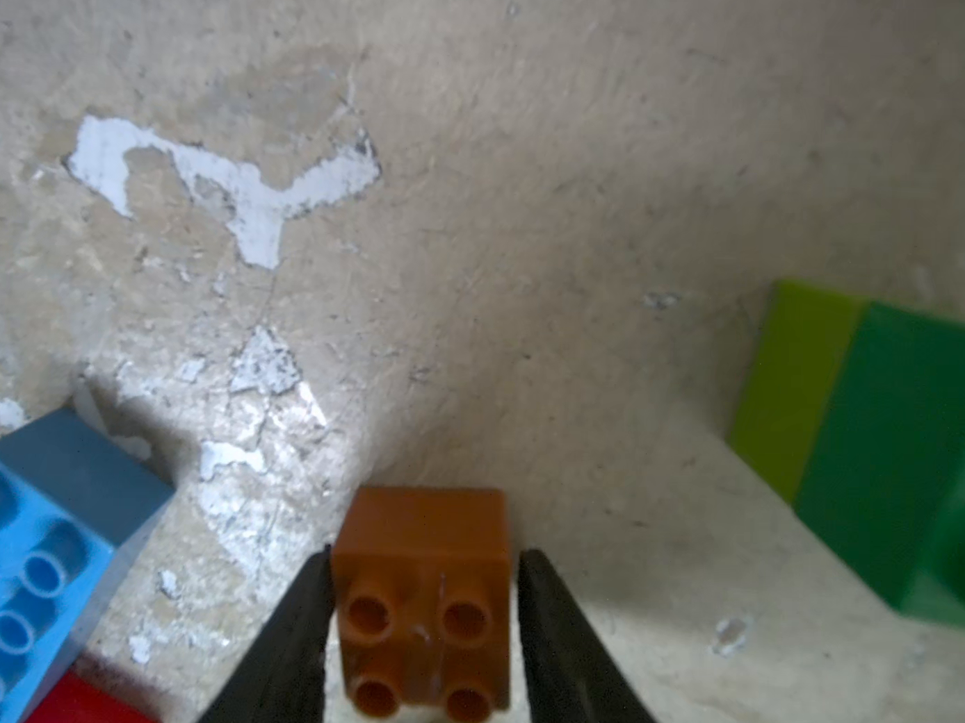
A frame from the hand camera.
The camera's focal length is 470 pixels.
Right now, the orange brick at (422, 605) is 0.5 in from the gripper tips.
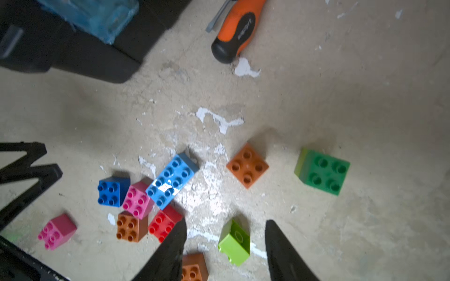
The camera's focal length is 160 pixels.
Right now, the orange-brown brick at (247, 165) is 2.9 in from the gripper tips.
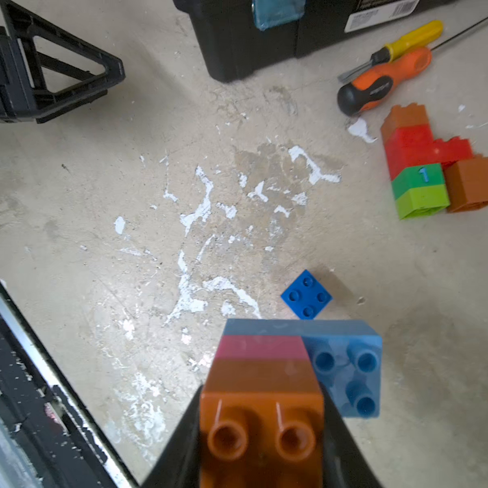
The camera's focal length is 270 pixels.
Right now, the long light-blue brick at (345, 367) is 1.5 in from the gripper tips.
